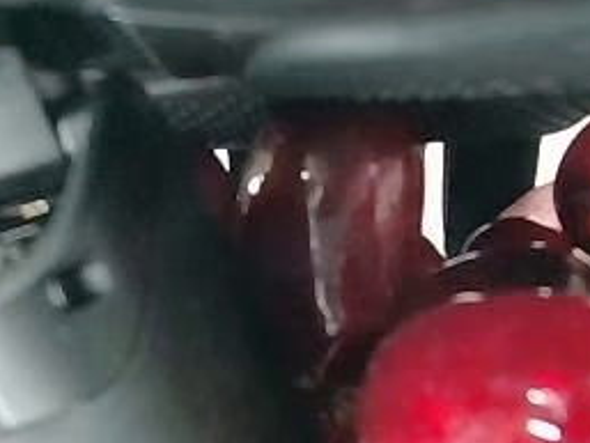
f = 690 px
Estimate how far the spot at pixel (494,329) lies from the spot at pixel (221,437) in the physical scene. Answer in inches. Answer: 1.0 in
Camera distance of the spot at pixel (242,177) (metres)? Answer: 0.077 m
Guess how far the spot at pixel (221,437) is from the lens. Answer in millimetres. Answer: 61 mm
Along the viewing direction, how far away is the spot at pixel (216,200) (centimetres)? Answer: 7.1 cm
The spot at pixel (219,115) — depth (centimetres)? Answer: 7.2 cm
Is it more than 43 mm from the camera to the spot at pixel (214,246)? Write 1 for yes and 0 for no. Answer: 1
